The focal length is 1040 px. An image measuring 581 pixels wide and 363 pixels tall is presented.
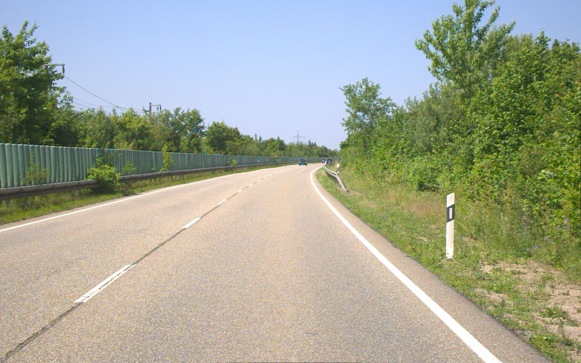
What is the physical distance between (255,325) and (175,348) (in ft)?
4.60

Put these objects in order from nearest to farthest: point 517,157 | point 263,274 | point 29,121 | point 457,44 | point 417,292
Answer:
point 417,292 < point 263,274 < point 517,157 < point 457,44 < point 29,121

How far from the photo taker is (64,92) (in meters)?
48.8

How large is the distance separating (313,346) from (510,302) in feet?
11.6

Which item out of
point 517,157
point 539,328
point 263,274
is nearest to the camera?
point 539,328

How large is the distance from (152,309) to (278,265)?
4.79 m

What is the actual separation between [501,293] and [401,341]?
4.31m

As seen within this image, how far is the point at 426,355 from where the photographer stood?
27.1 ft

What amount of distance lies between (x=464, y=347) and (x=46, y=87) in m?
35.4

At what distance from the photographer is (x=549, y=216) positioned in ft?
61.8

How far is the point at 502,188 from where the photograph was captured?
25672 millimetres

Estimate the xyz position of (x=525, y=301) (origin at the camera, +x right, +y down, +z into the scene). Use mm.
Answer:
(2669, 1386, 11682)

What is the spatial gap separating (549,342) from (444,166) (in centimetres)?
2957

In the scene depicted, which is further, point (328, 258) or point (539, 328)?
point (328, 258)

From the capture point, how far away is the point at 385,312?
34.7 ft

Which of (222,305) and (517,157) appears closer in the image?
(222,305)

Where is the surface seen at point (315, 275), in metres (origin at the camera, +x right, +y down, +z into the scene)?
(0.35, 1.29, 13.83)

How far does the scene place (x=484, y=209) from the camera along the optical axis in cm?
2386

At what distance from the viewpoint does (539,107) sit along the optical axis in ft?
81.7

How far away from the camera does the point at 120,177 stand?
136ft

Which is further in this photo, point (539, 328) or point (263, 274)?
point (263, 274)

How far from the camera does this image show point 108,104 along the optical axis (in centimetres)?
6278

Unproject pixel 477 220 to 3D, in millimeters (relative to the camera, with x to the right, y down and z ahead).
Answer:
(4425, 987, 24341)
